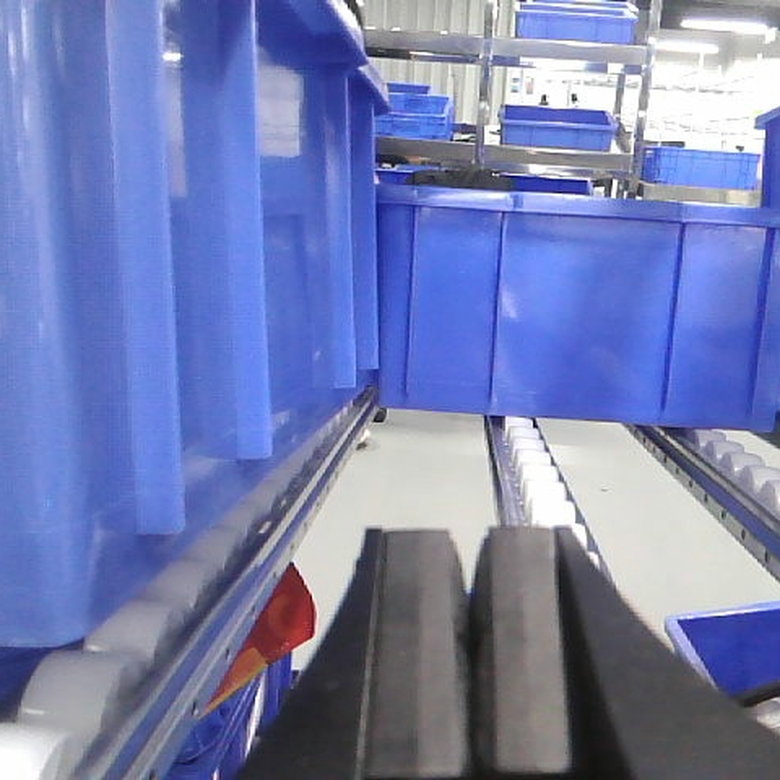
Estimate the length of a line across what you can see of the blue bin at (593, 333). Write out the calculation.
Real size ≈ 16.9 cm
Edges: (588, 418), (602, 199)
Size in the image = √((602 - 588)² + (418 - 199)²) = 219 px
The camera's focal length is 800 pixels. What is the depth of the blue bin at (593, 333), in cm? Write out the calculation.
Distance = focal length × real size / size in the image = 800 × 16.9 / 219 = 61.7 cm
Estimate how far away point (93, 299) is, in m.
0.21
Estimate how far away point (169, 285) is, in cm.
21.9
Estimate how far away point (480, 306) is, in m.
0.63
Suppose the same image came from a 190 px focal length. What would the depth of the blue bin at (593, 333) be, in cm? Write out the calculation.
Distance = focal length × real size / size in the image = 190 × 16.9 / 219 = 14.7 cm
